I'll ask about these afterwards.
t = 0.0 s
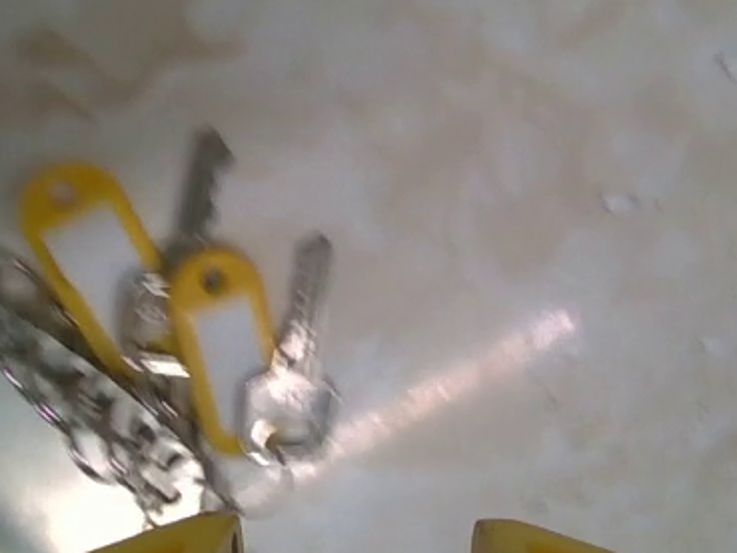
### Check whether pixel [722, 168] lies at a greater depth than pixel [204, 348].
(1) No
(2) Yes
(2)

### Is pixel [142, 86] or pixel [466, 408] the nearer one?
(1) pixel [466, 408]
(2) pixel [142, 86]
(2)

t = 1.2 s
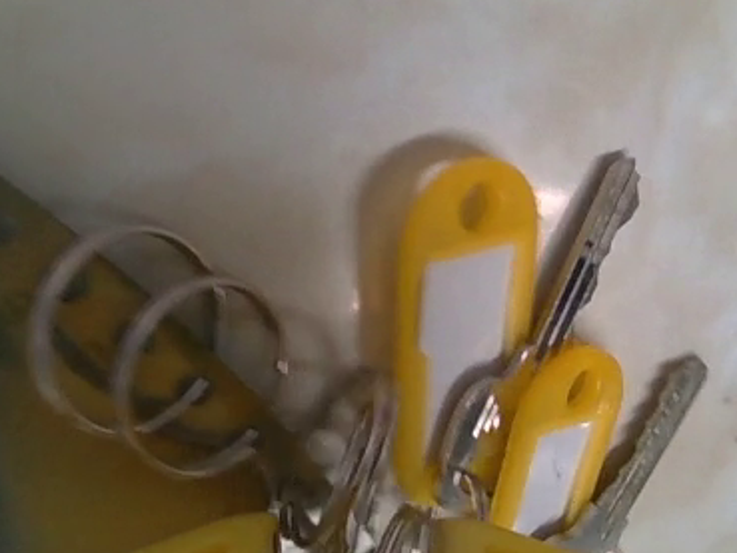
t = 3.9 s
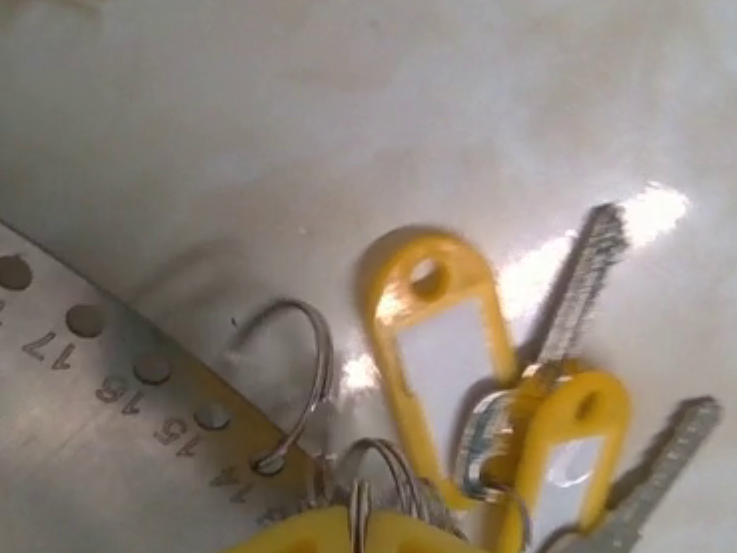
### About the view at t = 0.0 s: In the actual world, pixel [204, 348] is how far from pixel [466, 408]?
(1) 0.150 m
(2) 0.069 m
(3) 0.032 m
(2)

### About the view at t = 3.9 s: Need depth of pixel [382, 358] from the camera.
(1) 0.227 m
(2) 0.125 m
(2)

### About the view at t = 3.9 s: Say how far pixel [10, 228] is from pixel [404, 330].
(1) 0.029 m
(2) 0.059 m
(2)

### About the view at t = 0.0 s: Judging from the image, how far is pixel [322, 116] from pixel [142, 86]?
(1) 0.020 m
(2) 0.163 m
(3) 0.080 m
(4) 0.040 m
(4)

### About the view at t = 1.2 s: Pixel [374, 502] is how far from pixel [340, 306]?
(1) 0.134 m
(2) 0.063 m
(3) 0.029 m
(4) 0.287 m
(3)

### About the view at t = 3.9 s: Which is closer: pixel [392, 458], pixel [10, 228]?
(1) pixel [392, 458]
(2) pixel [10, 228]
(2)

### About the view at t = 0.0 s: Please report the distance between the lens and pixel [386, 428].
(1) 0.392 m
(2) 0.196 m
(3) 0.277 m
(2)

